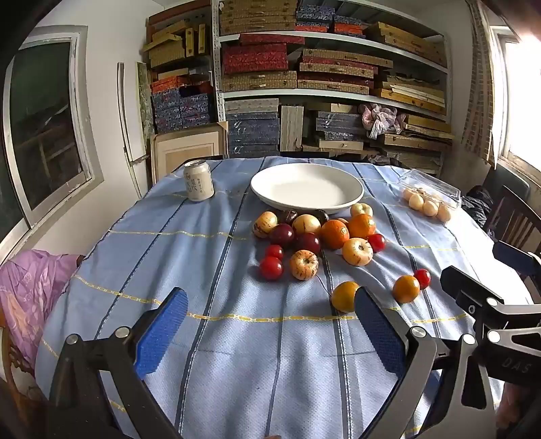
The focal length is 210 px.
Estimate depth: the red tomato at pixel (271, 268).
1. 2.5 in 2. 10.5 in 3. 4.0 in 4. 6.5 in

2. 10.5 in

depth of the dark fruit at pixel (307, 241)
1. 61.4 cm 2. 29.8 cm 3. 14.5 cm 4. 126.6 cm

2. 29.8 cm

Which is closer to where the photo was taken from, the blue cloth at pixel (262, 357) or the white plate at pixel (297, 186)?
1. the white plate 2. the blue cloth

2. the blue cloth

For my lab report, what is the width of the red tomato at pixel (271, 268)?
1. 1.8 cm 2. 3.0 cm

2. 3.0 cm

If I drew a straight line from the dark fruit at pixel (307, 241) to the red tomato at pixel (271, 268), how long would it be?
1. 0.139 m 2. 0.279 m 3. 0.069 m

3. 0.069 m

